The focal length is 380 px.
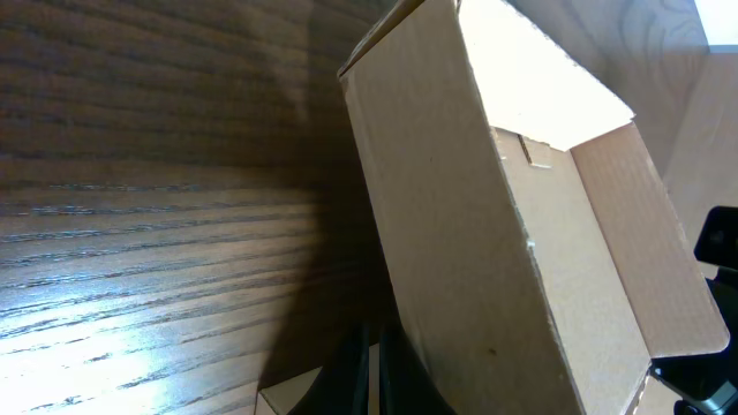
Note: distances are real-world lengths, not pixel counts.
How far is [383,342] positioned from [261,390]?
8.9cm

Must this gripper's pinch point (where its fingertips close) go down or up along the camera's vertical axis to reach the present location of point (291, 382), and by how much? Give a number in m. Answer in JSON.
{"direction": "down", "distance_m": 0.037}

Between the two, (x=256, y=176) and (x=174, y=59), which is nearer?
(x=174, y=59)

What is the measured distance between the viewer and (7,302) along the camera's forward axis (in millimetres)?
84

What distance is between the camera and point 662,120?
1.858ft

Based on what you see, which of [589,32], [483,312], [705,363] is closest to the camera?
[483,312]

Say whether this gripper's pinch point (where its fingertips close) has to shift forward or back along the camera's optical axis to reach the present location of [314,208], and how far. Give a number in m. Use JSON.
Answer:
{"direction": "forward", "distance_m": 0.044}

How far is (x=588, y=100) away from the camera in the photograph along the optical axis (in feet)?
0.54

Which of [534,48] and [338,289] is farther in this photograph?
[338,289]

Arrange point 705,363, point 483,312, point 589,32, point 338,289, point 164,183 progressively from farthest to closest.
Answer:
point 589,32
point 705,363
point 338,289
point 164,183
point 483,312

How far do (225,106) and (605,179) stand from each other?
20.7 centimetres

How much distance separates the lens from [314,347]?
15.9 centimetres

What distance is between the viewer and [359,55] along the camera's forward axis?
0.313 ft

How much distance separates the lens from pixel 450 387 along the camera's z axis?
8.5 centimetres

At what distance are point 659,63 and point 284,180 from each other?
0.54m

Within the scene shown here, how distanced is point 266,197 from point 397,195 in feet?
0.17

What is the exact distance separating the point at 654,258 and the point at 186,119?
23.4 cm

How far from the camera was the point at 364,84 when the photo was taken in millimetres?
96

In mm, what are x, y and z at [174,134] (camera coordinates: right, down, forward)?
(-52, -20, 99)

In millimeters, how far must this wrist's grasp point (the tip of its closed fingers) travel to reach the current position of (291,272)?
54

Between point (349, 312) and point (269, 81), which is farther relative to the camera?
point (349, 312)

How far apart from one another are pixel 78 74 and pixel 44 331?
6.2 centimetres

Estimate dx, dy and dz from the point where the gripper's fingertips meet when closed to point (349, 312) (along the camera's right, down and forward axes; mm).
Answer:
(-9, 14, 75)

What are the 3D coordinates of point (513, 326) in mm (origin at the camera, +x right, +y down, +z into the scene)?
(28, 24, 74)

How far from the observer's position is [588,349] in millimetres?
160

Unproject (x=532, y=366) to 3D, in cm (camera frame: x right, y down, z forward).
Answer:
(3.1, 3.1, 7.2)

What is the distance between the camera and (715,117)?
67.7cm
